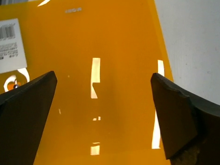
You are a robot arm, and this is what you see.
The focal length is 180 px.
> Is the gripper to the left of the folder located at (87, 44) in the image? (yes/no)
No
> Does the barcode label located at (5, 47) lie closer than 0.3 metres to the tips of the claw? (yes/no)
Yes
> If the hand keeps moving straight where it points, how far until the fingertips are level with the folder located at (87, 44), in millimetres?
98
